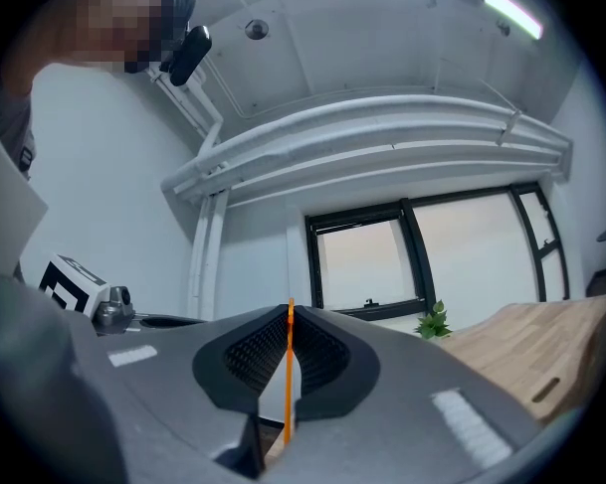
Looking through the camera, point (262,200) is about 127 centimeters away.
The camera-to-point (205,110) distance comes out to 104 centimeters.
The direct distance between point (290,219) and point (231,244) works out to 56 centimeters.
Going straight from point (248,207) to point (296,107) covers 130 centimeters.
